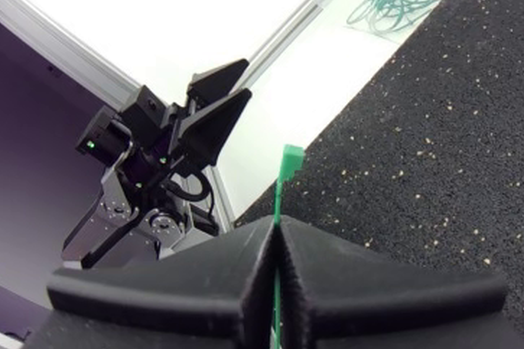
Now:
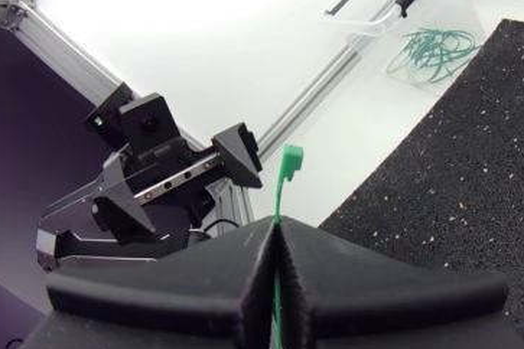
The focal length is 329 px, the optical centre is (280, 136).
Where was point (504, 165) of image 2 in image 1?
[468, 102]
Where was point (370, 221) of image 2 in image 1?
[337, 161]
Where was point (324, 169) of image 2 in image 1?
[286, 116]
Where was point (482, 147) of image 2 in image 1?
[446, 87]
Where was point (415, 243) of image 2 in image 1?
[384, 177]
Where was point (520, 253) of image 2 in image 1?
[490, 182]
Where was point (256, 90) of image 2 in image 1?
[215, 43]
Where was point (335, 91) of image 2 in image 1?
[295, 43]
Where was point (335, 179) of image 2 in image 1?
[299, 125]
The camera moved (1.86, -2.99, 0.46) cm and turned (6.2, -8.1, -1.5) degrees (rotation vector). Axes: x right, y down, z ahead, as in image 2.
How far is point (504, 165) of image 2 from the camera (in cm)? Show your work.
Match in image 1: (468, 102)
Lens distortion: too large to triangulate
Estimated depth ≈ 30.6 cm
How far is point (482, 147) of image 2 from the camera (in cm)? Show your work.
Match in image 1: (446, 87)
Lens distortion: too large to triangulate
Estimated depth ≈ 34.5 cm
